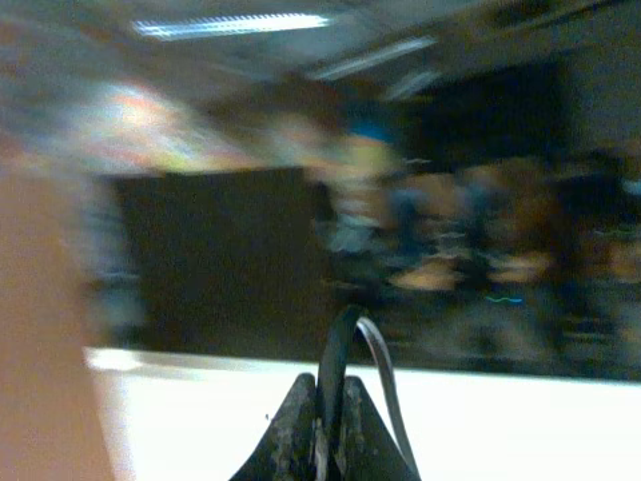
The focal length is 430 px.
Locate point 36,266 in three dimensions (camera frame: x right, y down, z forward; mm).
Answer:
(-528, 49, 818)

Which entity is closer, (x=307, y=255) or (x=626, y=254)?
(x=307, y=255)

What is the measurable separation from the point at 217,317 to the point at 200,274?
0.480 feet

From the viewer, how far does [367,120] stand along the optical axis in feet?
11.287

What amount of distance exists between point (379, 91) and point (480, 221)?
1602mm

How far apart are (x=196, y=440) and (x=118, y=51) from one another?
2.667 metres

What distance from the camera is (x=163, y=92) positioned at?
287.8cm

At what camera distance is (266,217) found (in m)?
1.417

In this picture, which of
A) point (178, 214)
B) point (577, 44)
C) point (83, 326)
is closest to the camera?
point (83, 326)

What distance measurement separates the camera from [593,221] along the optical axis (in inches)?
78.86

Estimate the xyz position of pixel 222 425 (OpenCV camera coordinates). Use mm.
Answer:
(-166, 315, 742)

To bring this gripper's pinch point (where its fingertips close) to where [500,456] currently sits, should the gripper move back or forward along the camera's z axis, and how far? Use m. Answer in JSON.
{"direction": "forward", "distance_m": 0.398}

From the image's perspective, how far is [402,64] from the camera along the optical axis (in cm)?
330.9

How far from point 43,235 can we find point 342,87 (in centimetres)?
303.8

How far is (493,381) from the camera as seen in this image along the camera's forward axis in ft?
1.700

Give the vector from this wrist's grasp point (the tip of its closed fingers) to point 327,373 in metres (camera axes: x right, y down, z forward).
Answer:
(-0.001, -0.006, -0.001)

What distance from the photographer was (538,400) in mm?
475

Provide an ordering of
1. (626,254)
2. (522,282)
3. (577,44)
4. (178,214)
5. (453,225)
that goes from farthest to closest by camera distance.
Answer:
(577,44), (453,225), (522,282), (626,254), (178,214)

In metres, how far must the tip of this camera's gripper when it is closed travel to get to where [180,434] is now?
0.827

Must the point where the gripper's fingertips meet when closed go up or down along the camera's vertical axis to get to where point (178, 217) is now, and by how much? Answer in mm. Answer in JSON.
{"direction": "up", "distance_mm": 108}

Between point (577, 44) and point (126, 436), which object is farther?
point (577, 44)

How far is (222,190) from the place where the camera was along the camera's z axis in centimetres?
139.0

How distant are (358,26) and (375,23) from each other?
0.428 ft

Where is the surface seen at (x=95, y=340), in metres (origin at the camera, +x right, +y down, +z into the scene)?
(-0.463, 0.205, 0.904)

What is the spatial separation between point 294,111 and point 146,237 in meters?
2.307

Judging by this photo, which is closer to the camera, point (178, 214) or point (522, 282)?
point (178, 214)

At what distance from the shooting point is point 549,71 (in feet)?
9.364
